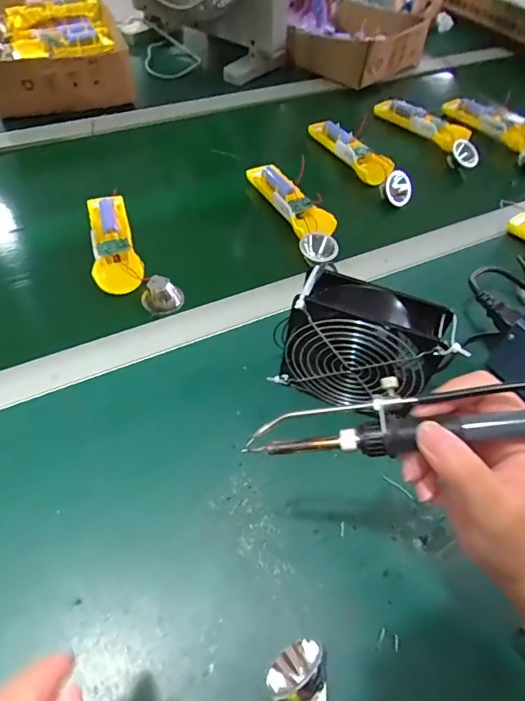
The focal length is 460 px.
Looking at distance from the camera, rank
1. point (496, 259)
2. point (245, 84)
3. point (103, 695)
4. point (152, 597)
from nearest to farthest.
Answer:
point (103, 695), point (152, 597), point (496, 259), point (245, 84)

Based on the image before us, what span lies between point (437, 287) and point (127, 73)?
57.6cm

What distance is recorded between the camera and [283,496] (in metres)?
0.377

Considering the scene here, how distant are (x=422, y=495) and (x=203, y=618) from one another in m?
0.183

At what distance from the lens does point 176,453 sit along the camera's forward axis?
395 millimetres

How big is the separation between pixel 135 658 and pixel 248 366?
0.821 feet

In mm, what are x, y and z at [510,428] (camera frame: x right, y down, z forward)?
(124, 39, 230)

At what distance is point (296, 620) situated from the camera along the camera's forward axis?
326 mm

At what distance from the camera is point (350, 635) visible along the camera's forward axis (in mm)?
323

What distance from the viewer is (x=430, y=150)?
0.682 m

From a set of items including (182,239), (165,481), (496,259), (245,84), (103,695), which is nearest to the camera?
(103,695)

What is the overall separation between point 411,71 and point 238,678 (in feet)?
3.340

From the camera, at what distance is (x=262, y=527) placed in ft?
1.191

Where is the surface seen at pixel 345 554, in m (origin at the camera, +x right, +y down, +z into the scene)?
(0.064, 0.157, 0.355)

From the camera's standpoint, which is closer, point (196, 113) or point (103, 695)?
point (103, 695)

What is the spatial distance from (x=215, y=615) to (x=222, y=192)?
957mm

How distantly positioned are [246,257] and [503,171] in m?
0.603

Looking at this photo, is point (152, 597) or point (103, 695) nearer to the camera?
point (103, 695)

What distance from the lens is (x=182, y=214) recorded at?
1.199 meters

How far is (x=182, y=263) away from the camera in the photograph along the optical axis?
1285 mm

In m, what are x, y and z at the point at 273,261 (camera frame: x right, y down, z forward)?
(0.027, -0.212, 1.103)

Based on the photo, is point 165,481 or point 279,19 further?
point 279,19

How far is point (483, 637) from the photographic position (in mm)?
325
